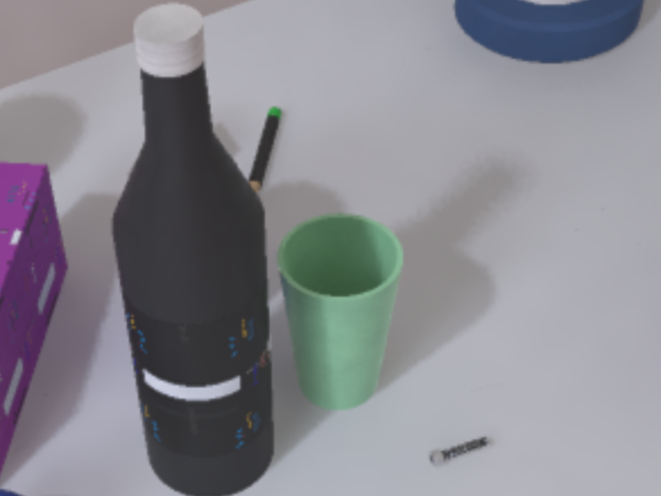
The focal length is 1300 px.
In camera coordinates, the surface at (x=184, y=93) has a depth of 57 cm.
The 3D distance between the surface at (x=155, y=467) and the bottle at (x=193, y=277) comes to 18 cm.
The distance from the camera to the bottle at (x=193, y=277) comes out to 62 cm.
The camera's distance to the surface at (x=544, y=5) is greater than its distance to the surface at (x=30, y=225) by 24 cm.
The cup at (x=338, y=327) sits 73 cm from the camera.
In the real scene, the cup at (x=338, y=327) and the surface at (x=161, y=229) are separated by 16 cm, point to point.
